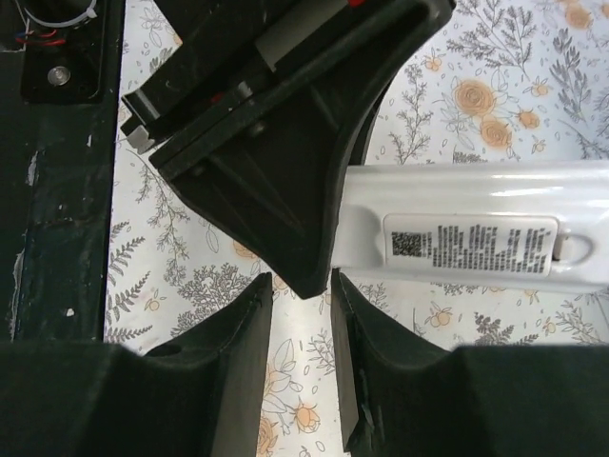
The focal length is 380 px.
The camera is separated from the spot at pixel (193, 76) by 103mm.
Taking depth into account, the spot at pixel (21, 107) and the spot at pixel (68, 29) are 85mm apart.
The actual distance between the spot at pixel (67, 88) and the spot at pixel (335, 201) is close to 331mm.
The camera is separated from the spot at pixel (68, 29) by 346mm.
Of the spot at pixel (335, 201) and the spot at pixel (21, 107), the one with the larger depth is the spot at pixel (21, 107).
Seen from the camera, the spot at pixel (67, 88) lies at a depth of 336mm.
Comparing the spot at pixel (108, 187) with the spot at pixel (363, 262), the object at greater depth is the spot at pixel (108, 187).
Going straight from the spot at pixel (193, 76) to the spot at pixel (108, 187) covers 257mm.
